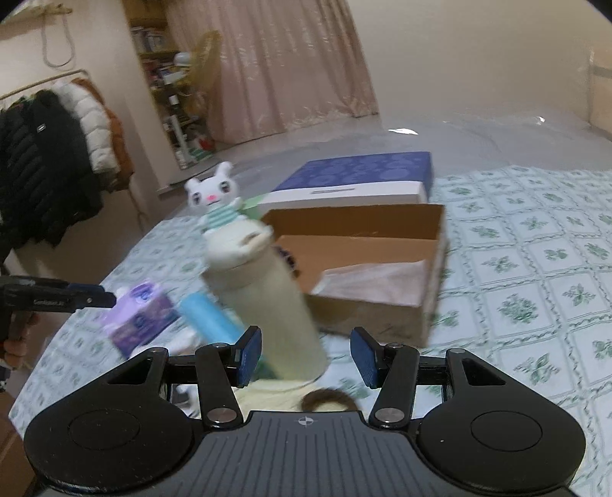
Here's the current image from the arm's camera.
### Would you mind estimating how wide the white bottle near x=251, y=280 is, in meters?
0.062 m

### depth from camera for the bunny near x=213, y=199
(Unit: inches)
24.7 in

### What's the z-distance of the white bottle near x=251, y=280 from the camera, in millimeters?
234 mm

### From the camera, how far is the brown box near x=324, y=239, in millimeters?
537 mm

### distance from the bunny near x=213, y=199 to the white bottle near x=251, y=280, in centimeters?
45.8 cm

